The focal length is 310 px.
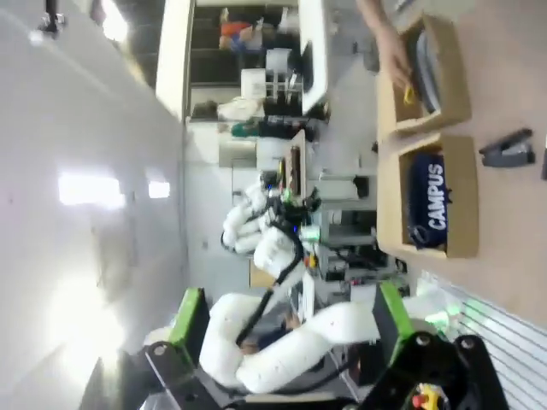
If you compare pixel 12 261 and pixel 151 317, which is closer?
pixel 12 261

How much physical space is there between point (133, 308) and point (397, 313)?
11.583 feet

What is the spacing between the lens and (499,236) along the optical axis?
0.46 m

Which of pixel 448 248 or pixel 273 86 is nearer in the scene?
pixel 448 248

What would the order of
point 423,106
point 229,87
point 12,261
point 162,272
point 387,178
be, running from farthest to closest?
point 229,87, point 162,272, point 12,261, point 387,178, point 423,106

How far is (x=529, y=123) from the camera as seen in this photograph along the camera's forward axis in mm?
369

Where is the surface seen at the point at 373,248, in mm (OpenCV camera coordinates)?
(838, 328, 2518)

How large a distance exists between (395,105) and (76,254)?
2.56m

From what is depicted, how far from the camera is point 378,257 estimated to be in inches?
97.73

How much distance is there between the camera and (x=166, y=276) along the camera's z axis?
4059 millimetres

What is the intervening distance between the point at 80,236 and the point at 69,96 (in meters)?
1.23

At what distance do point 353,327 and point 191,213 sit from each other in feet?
16.58

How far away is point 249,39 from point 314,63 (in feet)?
11.58

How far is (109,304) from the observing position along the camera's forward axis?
261.9 centimetres

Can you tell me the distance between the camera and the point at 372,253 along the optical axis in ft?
8.32

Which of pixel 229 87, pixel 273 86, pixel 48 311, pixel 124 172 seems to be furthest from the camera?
pixel 229 87

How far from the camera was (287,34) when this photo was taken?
4.63m

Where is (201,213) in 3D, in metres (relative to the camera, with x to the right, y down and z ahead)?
(-1.322, 0.049, 5.491)

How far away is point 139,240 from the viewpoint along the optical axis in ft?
11.24

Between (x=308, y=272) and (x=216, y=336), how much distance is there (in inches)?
72.87

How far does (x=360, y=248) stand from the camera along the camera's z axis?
2619 mm

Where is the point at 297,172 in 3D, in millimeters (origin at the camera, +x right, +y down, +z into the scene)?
(177, -288, 2305)

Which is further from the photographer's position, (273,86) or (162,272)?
(273,86)
